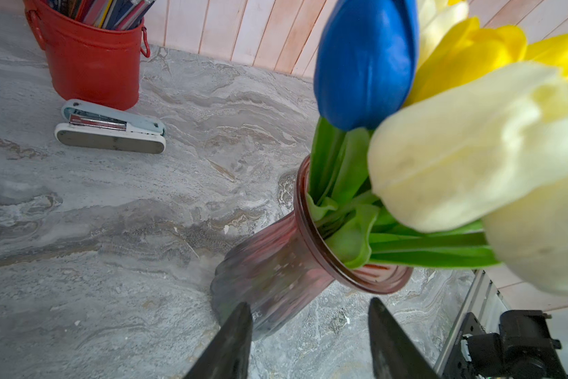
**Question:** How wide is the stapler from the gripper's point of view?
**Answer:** 5.0 centimetres

